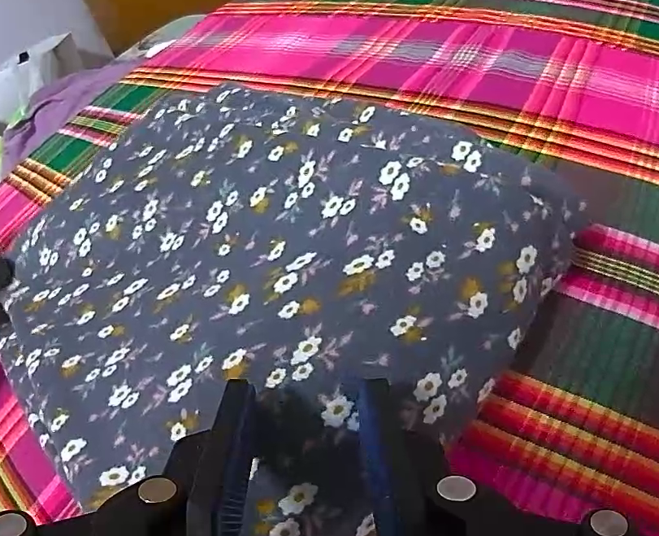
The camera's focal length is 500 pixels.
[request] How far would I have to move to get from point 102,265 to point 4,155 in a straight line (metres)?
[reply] 0.572
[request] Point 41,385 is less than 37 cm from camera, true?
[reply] yes
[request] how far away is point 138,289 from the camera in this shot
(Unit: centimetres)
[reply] 19.1
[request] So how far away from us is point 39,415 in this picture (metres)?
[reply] 0.181
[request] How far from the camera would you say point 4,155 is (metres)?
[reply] 0.612
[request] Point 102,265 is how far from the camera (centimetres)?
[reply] 21.1
